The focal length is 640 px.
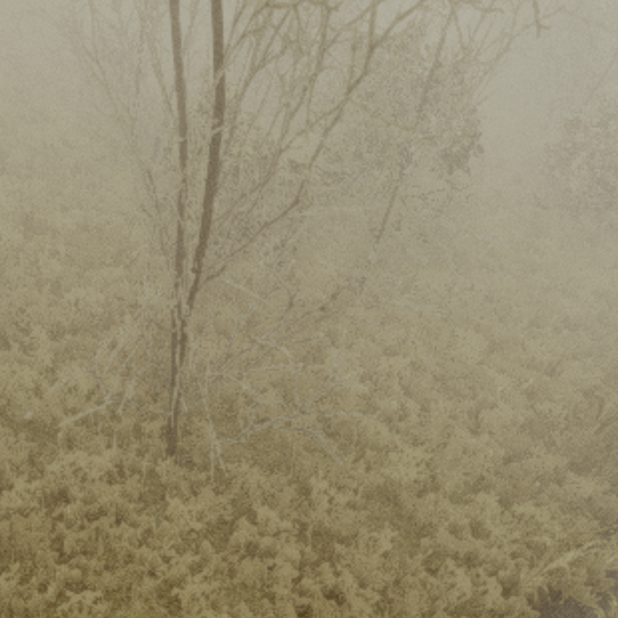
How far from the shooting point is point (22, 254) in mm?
11050

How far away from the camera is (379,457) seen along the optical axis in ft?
30.3

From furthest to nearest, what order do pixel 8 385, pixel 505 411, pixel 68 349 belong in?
pixel 505 411 > pixel 68 349 > pixel 8 385

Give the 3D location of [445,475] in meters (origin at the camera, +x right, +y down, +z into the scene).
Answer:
(1.96, 2.48, 9.41)

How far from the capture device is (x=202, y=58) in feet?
64.4

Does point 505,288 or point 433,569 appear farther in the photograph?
point 505,288

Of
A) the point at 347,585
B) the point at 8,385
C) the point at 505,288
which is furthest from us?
the point at 505,288

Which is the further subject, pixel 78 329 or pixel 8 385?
pixel 78 329

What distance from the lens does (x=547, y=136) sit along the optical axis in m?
22.2

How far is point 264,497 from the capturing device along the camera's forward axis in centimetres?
839

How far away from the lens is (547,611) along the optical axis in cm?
829

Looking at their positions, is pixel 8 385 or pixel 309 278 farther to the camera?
pixel 309 278

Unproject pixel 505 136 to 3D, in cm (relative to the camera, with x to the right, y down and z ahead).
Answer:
(563, -483, 2155)

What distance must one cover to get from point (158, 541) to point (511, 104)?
2047cm

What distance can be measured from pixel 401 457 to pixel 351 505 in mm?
1134

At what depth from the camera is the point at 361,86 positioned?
405 inches

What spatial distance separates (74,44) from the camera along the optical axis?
12.4 metres

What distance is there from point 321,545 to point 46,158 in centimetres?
911

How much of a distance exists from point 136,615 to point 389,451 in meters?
4.56

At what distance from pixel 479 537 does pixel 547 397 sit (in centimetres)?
342

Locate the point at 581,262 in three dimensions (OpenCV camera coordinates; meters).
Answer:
(5.94, -0.83, 15.83)

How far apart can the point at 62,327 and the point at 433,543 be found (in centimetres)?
640

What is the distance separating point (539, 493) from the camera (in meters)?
10.0
